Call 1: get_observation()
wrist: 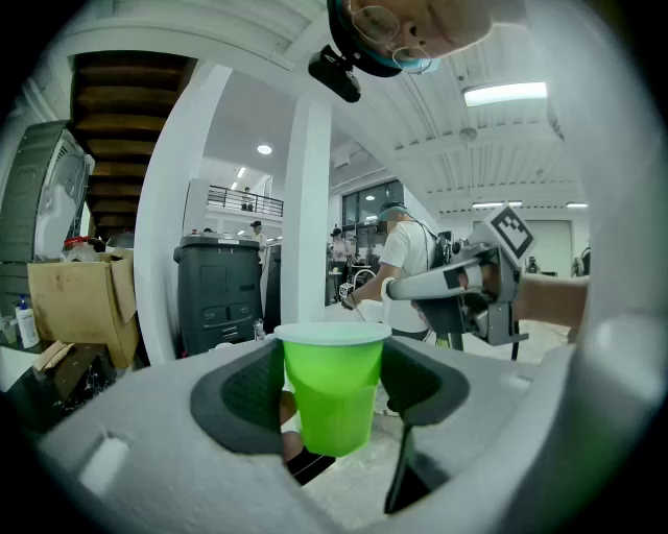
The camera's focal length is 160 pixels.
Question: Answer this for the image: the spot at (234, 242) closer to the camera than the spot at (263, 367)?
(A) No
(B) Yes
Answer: (A)

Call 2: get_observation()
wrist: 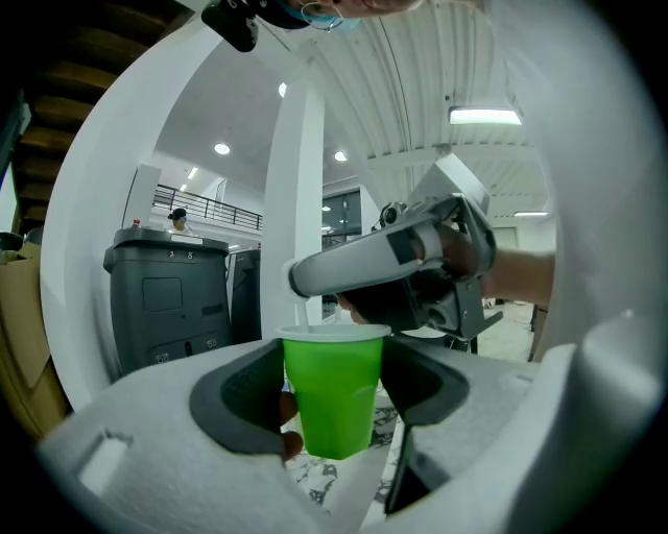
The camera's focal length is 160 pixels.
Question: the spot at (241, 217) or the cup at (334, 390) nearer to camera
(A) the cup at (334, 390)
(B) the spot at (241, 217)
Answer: (A)

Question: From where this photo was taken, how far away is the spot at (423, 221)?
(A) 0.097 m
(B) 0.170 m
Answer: (A)

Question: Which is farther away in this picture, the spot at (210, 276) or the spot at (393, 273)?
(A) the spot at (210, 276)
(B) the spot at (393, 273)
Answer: (A)

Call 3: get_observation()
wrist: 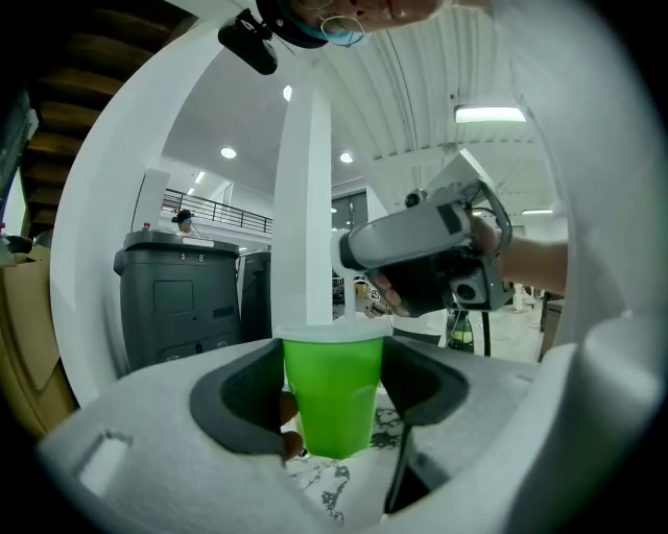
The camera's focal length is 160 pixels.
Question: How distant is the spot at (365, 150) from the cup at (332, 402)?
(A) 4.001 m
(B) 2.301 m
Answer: (B)

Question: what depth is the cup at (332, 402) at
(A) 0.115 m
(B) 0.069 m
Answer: (B)

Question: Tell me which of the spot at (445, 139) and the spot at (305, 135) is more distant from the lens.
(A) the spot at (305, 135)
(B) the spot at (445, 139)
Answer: (B)

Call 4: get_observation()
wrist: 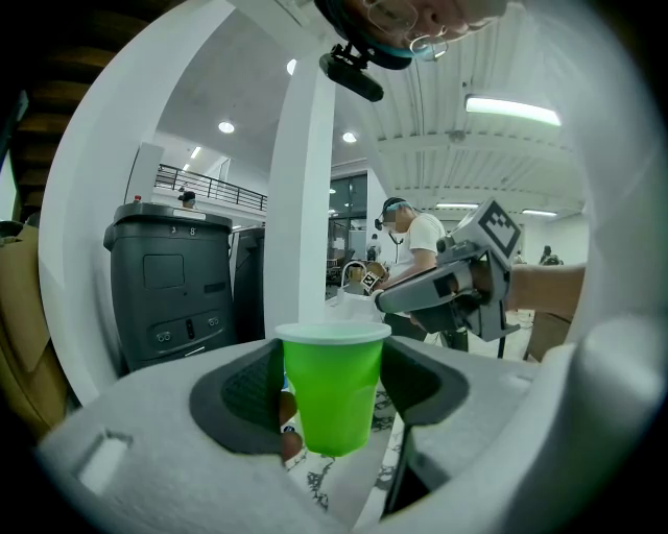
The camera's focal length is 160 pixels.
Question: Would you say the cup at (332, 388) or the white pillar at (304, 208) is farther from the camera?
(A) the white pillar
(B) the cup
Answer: (A)

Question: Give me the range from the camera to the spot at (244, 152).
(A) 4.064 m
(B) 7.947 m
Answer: (A)

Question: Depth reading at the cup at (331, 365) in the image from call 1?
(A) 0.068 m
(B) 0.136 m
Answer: (A)

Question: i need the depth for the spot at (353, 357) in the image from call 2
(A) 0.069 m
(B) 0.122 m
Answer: (A)

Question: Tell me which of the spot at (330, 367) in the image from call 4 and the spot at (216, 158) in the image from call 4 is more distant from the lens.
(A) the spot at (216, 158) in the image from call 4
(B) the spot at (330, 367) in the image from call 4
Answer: (A)

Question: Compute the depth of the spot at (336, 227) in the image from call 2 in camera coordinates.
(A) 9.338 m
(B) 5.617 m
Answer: (B)

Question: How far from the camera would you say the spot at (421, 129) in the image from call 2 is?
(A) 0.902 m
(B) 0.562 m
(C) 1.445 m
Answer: (C)

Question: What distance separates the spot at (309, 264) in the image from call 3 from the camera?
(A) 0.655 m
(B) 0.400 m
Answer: (A)

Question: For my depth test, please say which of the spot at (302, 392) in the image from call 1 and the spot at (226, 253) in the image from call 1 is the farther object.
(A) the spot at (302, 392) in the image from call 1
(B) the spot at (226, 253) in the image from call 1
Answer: (B)

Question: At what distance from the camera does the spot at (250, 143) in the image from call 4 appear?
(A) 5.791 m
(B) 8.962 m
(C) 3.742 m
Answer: (C)

